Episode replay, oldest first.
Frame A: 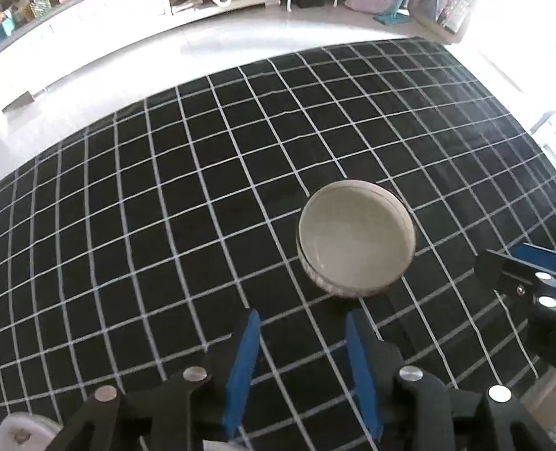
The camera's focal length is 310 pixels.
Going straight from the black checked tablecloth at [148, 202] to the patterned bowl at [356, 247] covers 20.0 cm.
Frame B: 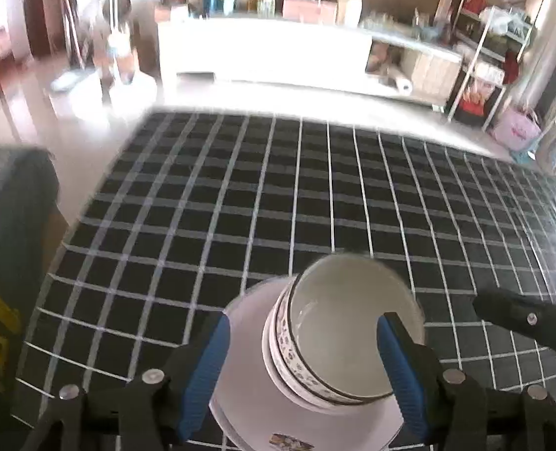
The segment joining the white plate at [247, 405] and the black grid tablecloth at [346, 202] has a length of 24.4 cm.
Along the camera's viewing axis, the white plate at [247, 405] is 18.2 cm out.
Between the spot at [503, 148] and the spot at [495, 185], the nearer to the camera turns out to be the spot at [495, 185].
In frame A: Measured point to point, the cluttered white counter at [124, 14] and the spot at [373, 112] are 117.9 cm apart.
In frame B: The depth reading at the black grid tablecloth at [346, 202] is 34.5 cm.
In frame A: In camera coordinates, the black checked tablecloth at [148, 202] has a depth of 27.9 cm.
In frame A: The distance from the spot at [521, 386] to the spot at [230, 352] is 28.7 cm.
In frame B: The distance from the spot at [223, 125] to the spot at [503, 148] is 159.3 cm.
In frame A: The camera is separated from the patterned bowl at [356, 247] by 21.3 cm.
